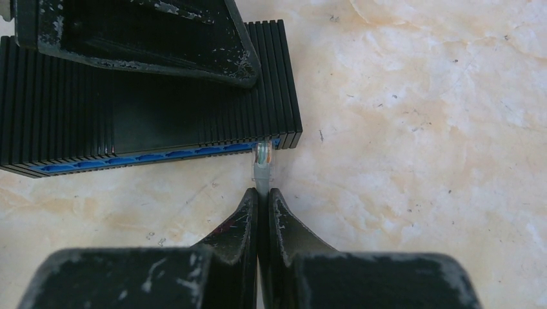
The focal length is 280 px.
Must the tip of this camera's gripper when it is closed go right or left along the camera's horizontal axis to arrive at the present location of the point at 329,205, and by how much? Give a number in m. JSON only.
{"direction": "right", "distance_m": 0.035}

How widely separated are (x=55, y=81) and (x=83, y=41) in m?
0.055

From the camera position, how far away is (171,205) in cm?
14.8

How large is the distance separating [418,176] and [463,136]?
4.3cm

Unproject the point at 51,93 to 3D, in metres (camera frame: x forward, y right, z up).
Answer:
(0.130, -0.105, 0.030)

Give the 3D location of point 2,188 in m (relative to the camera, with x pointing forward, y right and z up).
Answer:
(0.142, -0.140, -0.017)

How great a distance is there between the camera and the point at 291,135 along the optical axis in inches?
5.47

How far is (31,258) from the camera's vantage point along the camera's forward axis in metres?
0.136

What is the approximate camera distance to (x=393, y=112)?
0.174 meters

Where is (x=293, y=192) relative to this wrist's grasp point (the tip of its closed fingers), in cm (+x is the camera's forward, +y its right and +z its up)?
(0.7, 1.5, 0.1)

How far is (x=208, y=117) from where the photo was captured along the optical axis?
13.5 cm

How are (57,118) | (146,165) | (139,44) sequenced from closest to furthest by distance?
(139,44)
(57,118)
(146,165)

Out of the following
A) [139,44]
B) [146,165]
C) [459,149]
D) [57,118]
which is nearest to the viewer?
[139,44]

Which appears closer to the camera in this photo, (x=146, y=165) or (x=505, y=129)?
(x=146, y=165)

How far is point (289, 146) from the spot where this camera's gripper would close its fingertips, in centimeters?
3.0

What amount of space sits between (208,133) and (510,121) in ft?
0.630

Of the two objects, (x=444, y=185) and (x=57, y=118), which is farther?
(x=444, y=185)

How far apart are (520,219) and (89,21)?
23.6 cm

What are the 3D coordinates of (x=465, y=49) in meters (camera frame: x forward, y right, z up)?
(0.191, 0.133, 0.075)

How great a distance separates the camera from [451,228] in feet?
0.522

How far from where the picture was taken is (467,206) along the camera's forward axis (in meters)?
0.163

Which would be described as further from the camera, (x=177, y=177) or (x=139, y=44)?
(x=177, y=177)

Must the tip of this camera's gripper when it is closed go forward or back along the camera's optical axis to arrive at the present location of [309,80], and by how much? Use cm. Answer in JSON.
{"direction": "forward", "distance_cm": 2.5}

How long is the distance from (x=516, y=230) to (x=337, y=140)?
11.8 cm

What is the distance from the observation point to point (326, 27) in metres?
0.185

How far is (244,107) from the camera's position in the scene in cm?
13.8

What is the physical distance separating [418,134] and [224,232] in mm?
140
